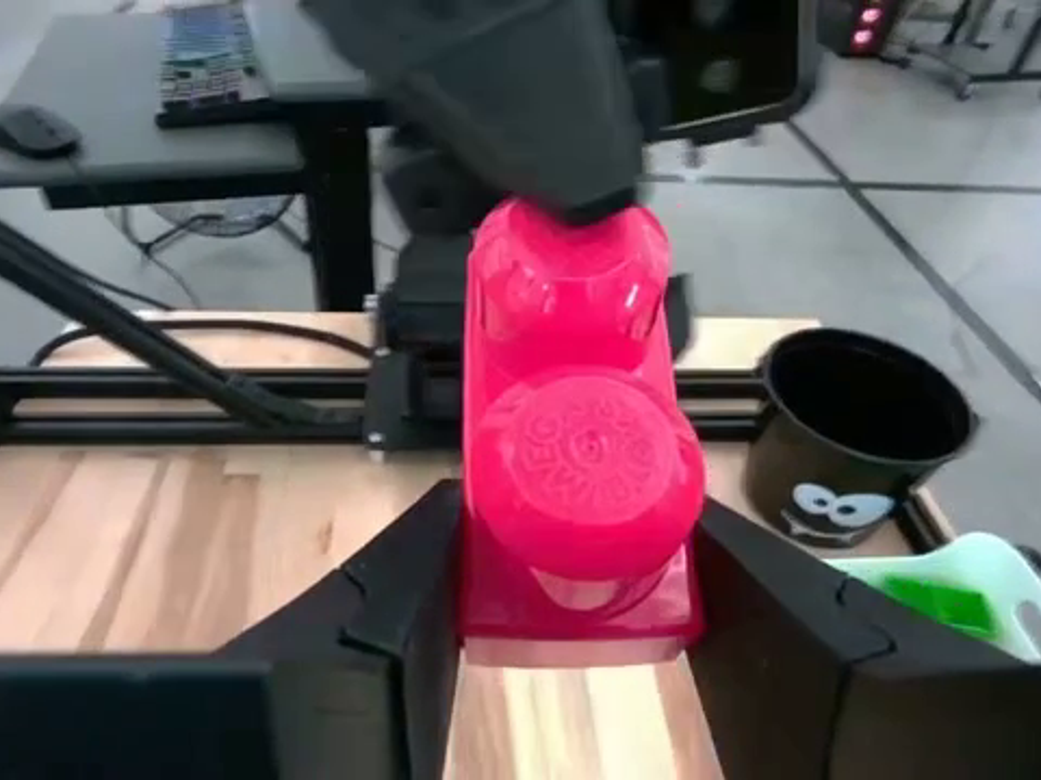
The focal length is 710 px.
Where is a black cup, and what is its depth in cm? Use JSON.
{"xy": [866, 419], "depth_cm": 57.0}
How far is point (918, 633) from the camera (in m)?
0.06
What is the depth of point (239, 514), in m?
0.53
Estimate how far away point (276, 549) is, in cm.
51.0
